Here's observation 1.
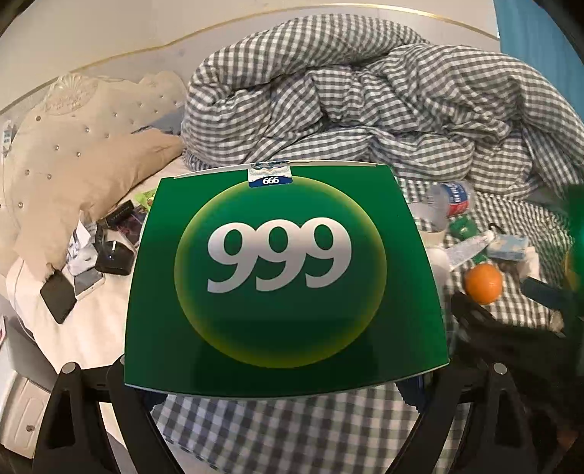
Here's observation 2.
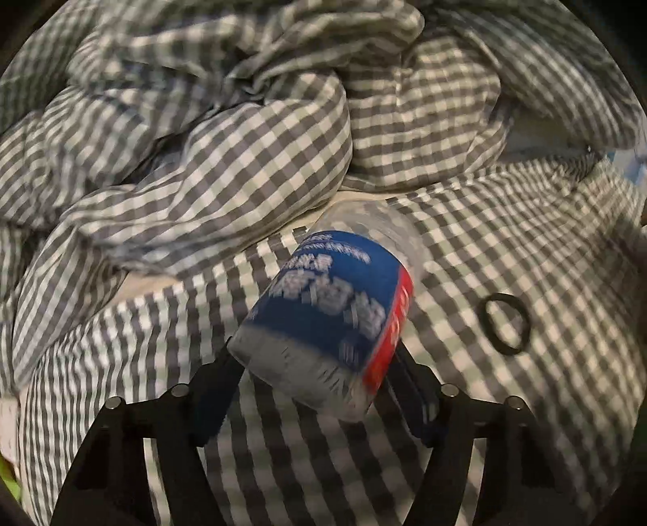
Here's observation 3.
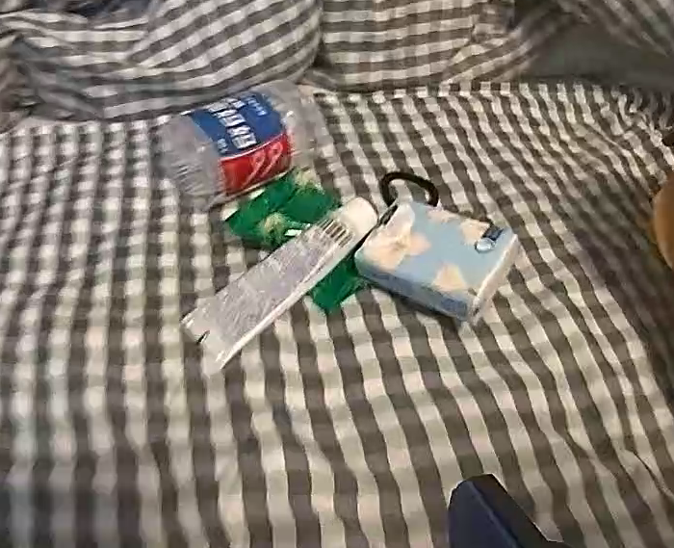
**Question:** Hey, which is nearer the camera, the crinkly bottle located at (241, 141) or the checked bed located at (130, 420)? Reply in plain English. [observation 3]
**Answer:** The nearer one is the checked bed.

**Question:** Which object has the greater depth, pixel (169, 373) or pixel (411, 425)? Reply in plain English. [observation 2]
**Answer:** Pixel (169, 373), I'd say.

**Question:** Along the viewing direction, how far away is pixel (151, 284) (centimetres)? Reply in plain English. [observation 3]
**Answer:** About 30.7 centimetres from the camera.

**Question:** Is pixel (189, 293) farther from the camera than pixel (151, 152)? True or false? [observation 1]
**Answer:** false

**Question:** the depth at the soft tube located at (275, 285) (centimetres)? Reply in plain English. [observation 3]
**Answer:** Approximately 29.2 centimetres.

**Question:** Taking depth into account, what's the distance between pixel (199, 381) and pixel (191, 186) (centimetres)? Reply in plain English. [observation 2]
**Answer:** About 13.2 centimetres, straight-line.

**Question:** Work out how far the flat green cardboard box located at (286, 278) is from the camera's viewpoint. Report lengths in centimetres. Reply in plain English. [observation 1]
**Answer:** It's about 7.3 centimetres away.

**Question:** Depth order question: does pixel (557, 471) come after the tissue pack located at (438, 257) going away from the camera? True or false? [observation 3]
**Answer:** false

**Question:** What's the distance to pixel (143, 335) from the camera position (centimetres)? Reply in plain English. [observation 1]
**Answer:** 6.1 centimetres, roughly.

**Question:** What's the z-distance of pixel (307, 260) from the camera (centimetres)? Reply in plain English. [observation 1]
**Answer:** Pixel (307, 260) sits about 7.6 centimetres away.

